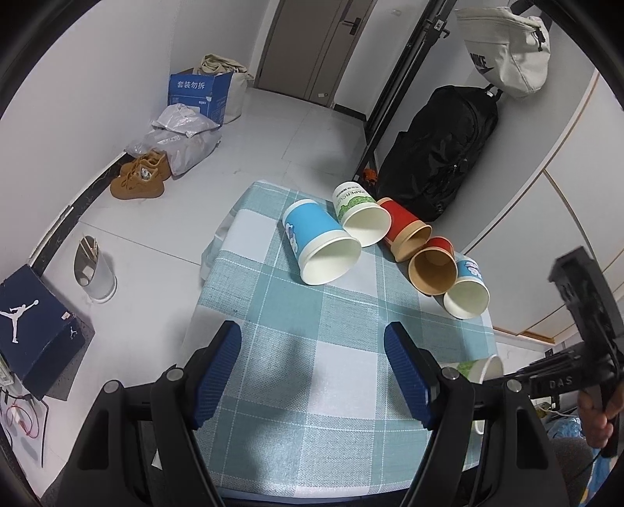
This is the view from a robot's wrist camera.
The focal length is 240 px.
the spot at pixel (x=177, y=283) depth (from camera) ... 0.645 m
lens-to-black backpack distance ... 0.468 m
